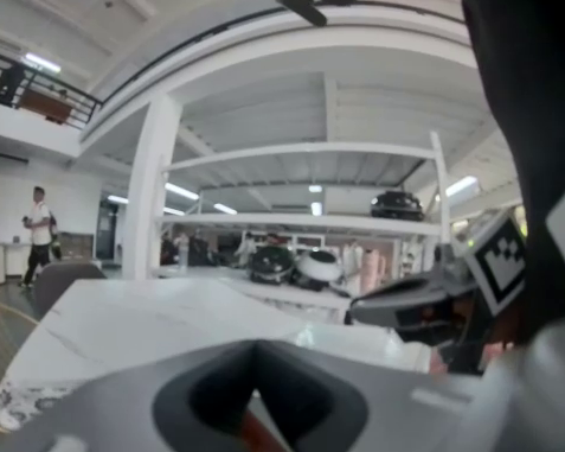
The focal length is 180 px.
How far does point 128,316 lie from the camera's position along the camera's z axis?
1.078ft

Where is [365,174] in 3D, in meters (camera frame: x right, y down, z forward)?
(0.613, -0.381, 1.289)

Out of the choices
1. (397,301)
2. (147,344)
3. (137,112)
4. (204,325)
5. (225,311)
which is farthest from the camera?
(137,112)

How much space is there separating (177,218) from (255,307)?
90.2cm

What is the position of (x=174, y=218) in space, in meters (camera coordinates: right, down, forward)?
(-0.750, -0.068, 1.111)

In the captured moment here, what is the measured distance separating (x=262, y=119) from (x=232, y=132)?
501mm

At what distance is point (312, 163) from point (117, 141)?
8.665 ft

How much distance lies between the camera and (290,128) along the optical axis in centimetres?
230.9

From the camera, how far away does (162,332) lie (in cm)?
30.6

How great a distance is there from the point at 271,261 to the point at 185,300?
0.586m

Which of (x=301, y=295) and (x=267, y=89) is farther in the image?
(x=267, y=89)

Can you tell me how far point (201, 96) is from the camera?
137.6 cm

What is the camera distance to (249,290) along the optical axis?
0.946 meters

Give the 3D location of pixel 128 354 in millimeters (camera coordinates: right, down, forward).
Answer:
(-278, 231, 199)

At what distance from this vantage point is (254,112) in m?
1.983

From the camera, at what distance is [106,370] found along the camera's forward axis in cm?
13.9

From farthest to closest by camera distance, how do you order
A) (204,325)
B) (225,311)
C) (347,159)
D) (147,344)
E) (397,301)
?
(347,159), (225,311), (204,325), (147,344), (397,301)

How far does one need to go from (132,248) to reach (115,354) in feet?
4.011

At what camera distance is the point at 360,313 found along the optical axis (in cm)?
16.6

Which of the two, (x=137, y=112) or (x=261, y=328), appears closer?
(x=261, y=328)

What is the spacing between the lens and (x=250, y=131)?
233.9 centimetres

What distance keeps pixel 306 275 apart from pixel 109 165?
3.847m

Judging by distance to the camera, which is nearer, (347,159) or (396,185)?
(347,159)
